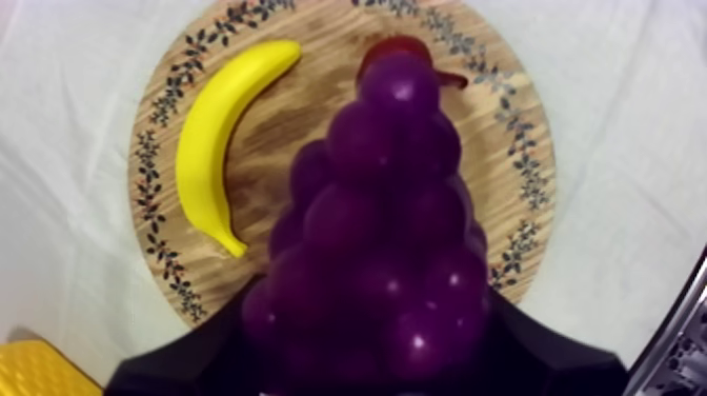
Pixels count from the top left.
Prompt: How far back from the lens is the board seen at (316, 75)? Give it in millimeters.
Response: Roughly 278 millimeters.

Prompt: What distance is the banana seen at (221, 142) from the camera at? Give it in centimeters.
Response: It's 26.8 centimeters away.

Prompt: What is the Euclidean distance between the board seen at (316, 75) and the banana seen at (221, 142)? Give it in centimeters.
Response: I'd say 8.1 centimeters.

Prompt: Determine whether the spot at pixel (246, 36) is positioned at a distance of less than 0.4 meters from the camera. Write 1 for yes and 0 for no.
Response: 1

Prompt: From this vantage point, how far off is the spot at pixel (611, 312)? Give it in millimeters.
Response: It's 285 millimeters away.

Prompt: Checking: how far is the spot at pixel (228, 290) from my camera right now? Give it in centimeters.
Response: That's 30.8 centimeters.

